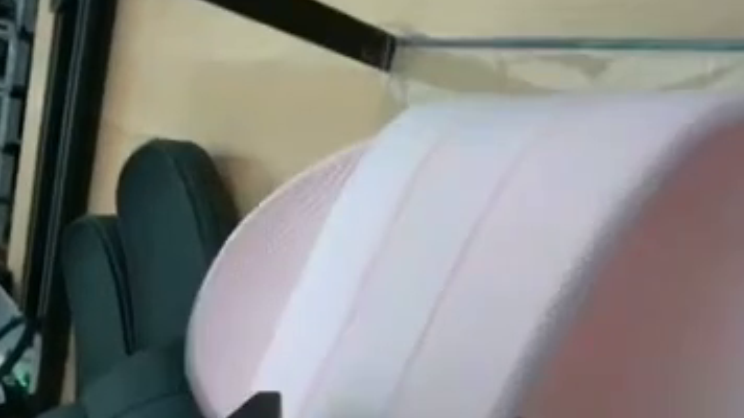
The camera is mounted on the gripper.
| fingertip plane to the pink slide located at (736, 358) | 2 centimetres |
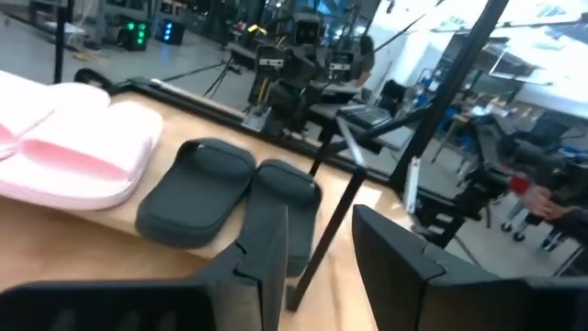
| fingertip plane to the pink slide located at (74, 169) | 16 centimetres |
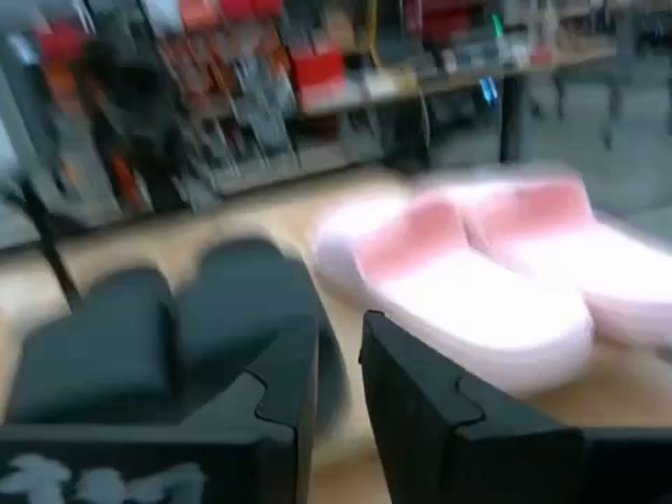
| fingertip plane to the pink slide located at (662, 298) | 12 centimetres |
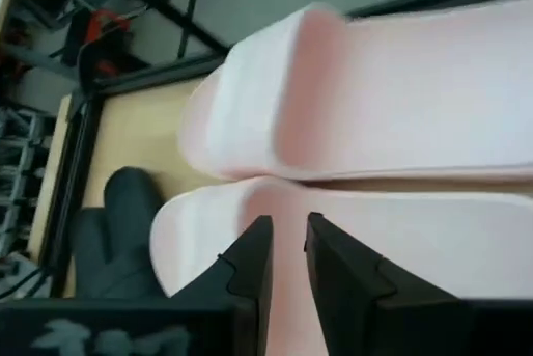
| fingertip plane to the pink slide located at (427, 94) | 6 centimetres |
